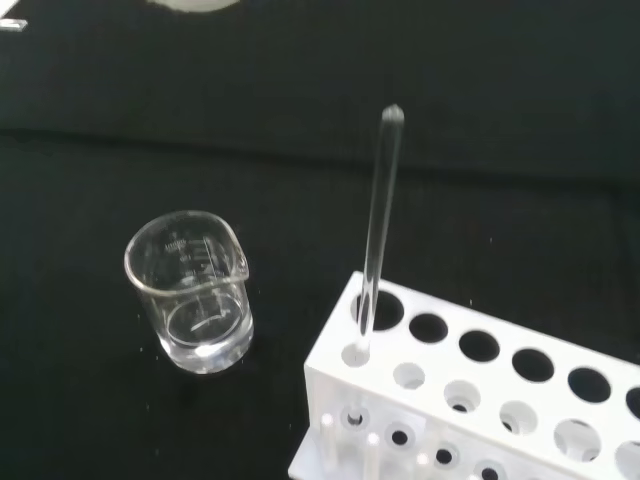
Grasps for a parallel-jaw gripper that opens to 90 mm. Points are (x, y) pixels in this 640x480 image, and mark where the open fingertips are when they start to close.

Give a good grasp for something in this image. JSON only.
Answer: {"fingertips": [[119, 301], [257, 256]]}

